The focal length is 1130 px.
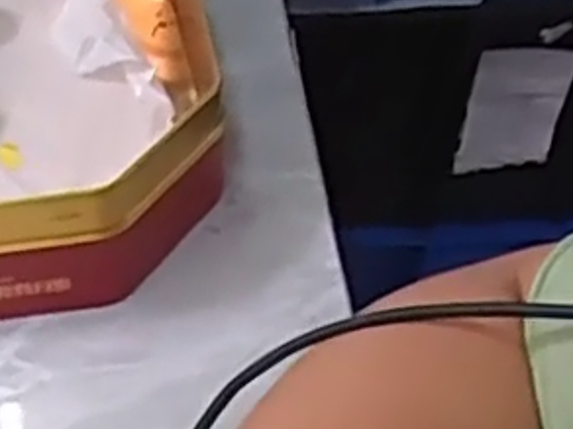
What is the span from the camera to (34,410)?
0.432 m

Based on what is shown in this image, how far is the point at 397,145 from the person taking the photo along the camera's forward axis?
875mm

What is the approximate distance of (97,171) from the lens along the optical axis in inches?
20.96

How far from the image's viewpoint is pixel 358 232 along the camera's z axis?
3.058 ft

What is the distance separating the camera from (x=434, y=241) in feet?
3.090

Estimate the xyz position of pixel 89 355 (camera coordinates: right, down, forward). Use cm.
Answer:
(-8.0, 5.8, 45.4)

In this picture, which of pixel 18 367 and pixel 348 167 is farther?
pixel 348 167

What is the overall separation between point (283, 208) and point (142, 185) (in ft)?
0.302

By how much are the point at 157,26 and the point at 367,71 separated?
244 millimetres

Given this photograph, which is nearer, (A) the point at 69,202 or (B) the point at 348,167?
(A) the point at 69,202

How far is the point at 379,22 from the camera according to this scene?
0.764 metres

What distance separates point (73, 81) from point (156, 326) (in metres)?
0.152

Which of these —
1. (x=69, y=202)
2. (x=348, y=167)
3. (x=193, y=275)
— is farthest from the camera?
(x=348, y=167)

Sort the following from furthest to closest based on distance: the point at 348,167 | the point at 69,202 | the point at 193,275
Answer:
1. the point at 348,167
2. the point at 193,275
3. the point at 69,202

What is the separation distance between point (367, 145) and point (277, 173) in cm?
35.0

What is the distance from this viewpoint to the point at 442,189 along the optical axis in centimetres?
91.6

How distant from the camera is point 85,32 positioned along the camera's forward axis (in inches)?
22.16

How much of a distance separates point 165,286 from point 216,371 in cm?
4.6

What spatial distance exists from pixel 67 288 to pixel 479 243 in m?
0.545

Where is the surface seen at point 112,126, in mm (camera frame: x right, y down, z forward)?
(-84, -43, 542)

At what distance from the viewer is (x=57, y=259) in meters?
0.443

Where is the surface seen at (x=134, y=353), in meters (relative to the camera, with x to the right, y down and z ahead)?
(-0.062, 0.057, 0.455)
